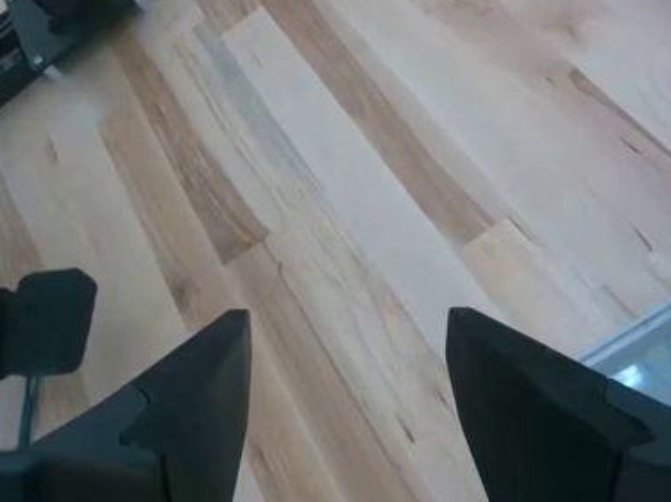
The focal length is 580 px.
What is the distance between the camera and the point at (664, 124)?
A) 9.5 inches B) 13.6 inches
B
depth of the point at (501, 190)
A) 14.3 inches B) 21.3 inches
A
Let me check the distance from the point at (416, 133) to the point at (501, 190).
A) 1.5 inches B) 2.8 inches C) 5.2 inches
B
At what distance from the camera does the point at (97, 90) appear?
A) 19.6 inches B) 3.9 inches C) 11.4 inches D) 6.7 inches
A
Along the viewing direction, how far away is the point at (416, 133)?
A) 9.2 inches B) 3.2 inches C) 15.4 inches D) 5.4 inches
C
